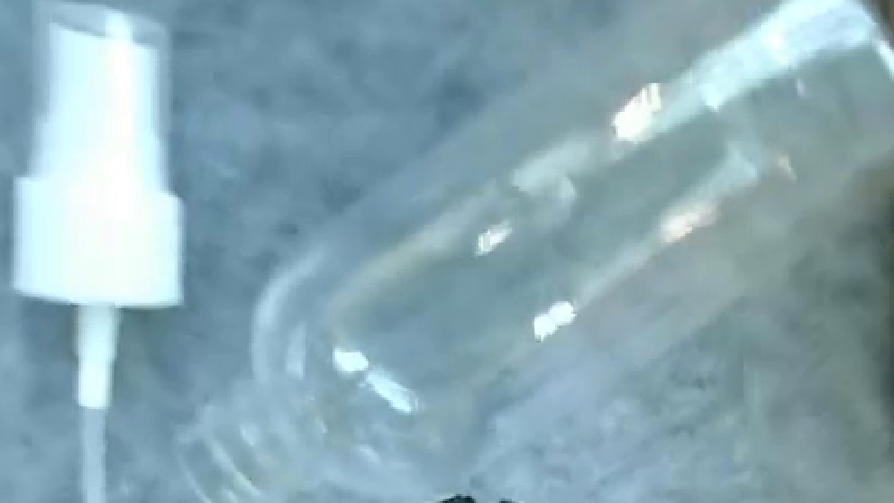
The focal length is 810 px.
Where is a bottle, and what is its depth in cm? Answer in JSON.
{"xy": [584, 226], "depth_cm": 14.3}
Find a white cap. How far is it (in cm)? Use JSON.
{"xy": [96, 208], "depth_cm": 12.7}
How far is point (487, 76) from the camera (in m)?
0.138
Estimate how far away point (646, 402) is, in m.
0.148
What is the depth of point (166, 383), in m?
0.139
